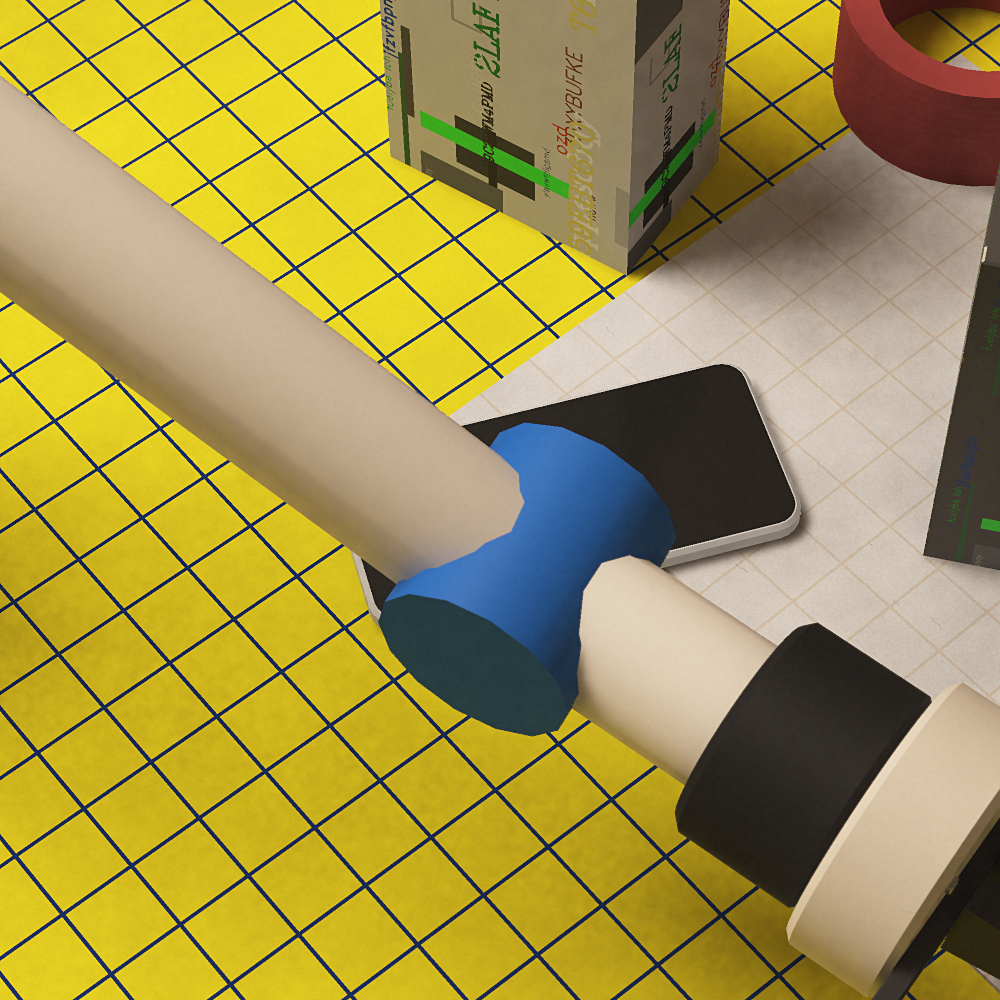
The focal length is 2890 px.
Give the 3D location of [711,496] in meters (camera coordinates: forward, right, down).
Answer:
(0.972, 0.071, -0.001)

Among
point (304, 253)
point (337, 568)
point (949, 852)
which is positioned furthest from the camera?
point (304, 253)

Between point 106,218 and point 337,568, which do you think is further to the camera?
point 337,568

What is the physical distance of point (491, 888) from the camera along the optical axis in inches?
35.58

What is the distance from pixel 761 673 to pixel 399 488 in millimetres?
106

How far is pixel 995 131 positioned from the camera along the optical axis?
103.0 cm

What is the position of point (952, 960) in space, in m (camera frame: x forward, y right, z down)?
(0.888, 0.139, 0.141)

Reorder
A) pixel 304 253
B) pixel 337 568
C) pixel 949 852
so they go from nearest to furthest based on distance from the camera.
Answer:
pixel 949 852
pixel 337 568
pixel 304 253

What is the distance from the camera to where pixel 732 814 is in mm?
747

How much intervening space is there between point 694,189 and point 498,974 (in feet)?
1.041

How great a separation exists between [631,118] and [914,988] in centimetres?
30.0

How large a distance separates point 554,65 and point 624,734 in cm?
28.8

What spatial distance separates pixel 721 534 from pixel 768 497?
2.2cm

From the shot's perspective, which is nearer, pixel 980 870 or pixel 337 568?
pixel 980 870

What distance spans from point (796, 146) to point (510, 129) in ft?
0.397

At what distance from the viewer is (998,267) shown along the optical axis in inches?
32.90

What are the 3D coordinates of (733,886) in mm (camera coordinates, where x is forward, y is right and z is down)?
(903, 73, 121)

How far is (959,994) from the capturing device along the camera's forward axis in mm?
882

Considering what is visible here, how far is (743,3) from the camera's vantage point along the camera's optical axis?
1.110 m

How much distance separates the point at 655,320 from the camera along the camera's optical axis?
102.3cm

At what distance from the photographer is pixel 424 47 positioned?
100.5cm

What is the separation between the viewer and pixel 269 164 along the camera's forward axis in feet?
3.506

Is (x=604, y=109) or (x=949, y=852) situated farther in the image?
(x=604, y=109)
